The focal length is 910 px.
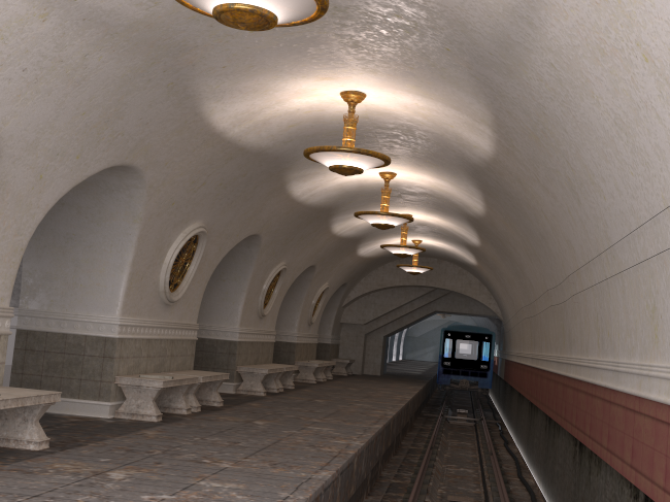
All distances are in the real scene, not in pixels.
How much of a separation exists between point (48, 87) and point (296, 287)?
1555 cm

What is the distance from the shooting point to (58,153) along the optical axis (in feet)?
27.8

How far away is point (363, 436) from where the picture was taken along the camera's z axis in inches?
453

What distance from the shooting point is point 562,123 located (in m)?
7.29

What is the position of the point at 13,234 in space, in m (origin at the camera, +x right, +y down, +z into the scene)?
(-2.90, -0.15, 8.45)

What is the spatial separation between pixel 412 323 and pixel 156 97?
24.4 m

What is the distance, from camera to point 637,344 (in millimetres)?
7081

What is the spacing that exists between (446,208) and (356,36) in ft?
30.9

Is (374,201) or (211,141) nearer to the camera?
(211,141)

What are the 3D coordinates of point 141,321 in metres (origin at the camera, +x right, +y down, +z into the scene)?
(-2.52, 0.92, 12.08)

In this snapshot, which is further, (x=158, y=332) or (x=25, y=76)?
(x=158, y=332)

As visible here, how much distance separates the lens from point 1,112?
736 cm

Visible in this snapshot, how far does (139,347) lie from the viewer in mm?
12100

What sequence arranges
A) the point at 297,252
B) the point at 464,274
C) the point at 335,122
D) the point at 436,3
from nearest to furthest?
the point at 436,3 → the point at 335,122 → the point at 297,252 → the point at 464,274

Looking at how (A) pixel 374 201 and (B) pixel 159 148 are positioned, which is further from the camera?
(A) pixel 374 201

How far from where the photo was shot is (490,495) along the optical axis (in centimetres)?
1412

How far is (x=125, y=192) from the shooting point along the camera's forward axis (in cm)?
1077

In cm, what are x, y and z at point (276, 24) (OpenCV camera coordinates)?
(-36, -140, 569)

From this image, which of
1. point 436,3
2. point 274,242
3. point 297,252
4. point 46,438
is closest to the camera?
point 436,3

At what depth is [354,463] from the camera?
32.2 ft

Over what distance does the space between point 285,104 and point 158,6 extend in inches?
136

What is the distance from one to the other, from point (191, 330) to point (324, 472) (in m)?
6.46

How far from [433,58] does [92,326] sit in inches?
219
